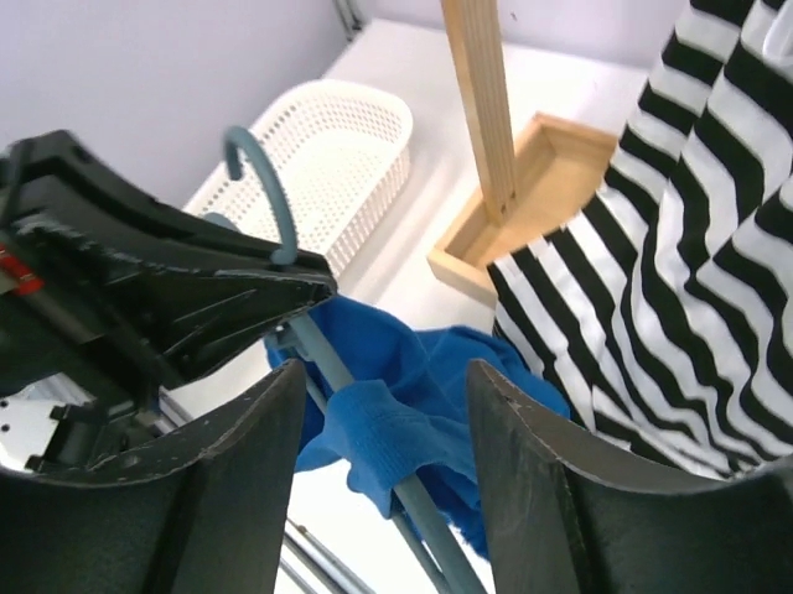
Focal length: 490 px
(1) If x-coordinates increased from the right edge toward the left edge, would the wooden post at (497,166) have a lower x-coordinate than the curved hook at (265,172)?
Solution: yes
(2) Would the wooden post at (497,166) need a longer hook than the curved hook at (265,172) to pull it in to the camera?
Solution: yes
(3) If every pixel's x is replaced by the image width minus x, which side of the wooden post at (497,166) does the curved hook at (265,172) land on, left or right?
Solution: right
